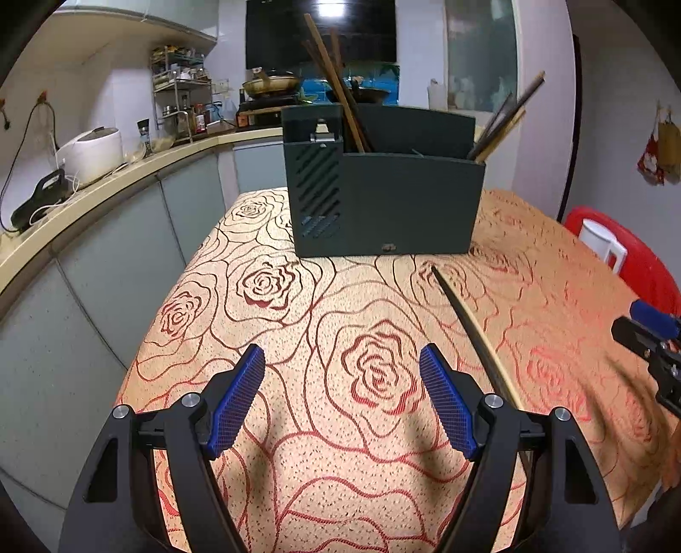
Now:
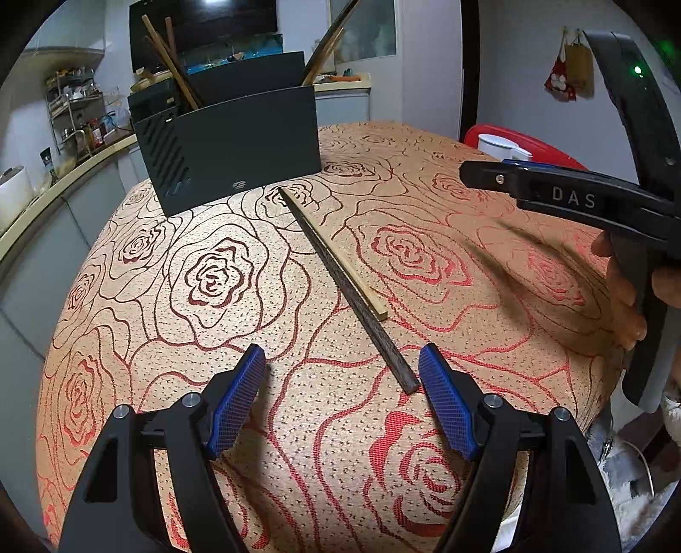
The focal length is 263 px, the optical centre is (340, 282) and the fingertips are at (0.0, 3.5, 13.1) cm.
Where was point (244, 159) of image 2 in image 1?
[403, 223]
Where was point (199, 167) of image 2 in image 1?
[354, 216]
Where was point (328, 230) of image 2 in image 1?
[491, 341]
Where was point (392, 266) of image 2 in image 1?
[542, 396]
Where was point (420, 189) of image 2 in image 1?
[556, 302]
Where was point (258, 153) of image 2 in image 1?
[418, 221]
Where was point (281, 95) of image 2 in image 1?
[456, 167]
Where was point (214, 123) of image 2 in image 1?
[383, 175]
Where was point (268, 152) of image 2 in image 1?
[428, 222]
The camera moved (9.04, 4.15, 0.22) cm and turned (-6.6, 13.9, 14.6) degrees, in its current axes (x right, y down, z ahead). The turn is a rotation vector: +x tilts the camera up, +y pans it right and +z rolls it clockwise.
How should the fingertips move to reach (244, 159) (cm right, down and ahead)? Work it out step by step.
Match in image 1: (403, 223)
Lens distortion: too large to triangulate
Estimated depth ≈ 26.5 cm
Right of the camera ≈ -11.0 cm
Down from the camera ≈ -14.2 cm
Offset = (right, down, depth) - fingertips = (-11.0, -14.2, 26.5) - (0.0, 3.5, 13.1) = (-11.0, -17.7, 13.4) cm
Between the fingers? no
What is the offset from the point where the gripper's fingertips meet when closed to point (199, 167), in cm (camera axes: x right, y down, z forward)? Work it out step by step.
Match in image 1: (354, 216)
Lens distortion: too large to triangulate
Estimated depth ≈ 24.8 cm
Right of the camera ≈ -16.0 cm
Down from the camera ≈ -13.2 cm
Offset = (right, down, depth) - fingertips = (-16.0, -13.2, 24.8) - (0.0, 3.5, 13.1) = (-16.0, -16.7, 11.7) cm
Between the fingers? no
